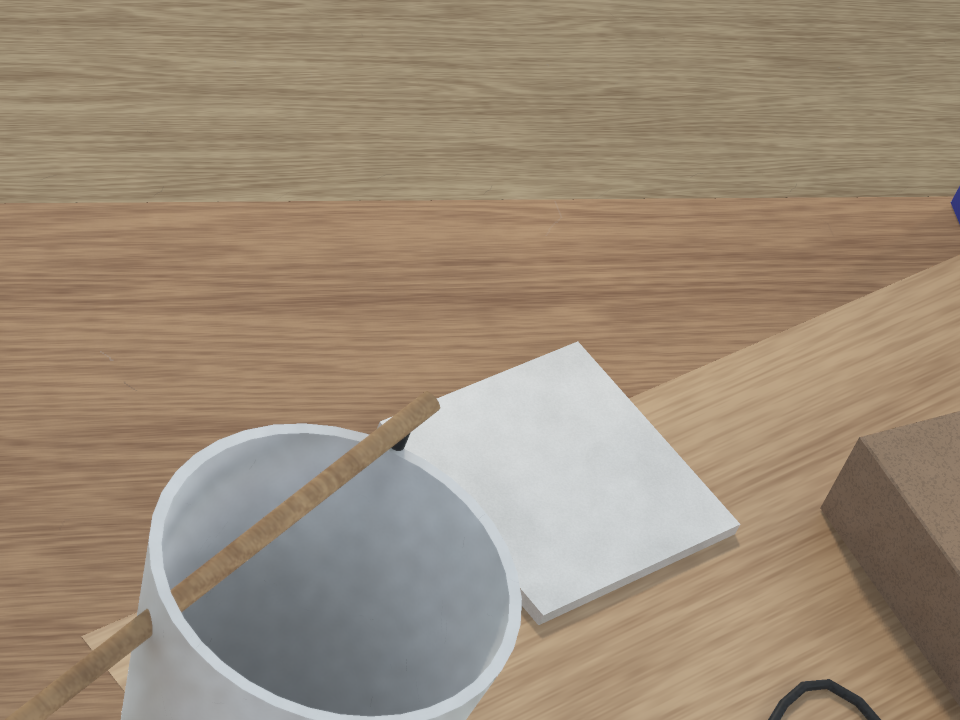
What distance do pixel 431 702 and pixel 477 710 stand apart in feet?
1.269

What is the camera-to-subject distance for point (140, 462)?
129.8cm

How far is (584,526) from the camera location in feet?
4.368

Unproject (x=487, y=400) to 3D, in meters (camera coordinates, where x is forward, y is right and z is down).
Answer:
(1.361, 0.003, 0.015)

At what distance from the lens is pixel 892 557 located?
1348mm

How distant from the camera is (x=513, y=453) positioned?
52.99 inches

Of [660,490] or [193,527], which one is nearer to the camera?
[193,527]

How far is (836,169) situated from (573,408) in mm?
1592

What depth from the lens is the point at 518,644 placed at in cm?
129.1

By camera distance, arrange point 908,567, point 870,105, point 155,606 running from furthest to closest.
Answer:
1. point 870,105
2. point 908,567
3. point 155,606

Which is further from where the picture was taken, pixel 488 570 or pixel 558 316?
pixel 558 316

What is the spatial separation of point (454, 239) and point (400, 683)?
21.41 inches

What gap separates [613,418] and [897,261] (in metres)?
0.181

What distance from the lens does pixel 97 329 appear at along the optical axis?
133.6cm

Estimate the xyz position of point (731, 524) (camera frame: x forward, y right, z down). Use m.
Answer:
(1.354, 0.094, 0.062)

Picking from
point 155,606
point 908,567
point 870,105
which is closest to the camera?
point 155,606

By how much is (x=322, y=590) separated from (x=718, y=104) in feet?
6.817

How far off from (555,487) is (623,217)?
163 mm

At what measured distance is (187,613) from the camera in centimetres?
88.9

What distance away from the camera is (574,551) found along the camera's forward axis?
4.335 ft

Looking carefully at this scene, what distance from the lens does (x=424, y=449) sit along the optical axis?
4.377 feet

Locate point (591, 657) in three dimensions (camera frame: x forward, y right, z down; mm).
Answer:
(1297, 40, 107)
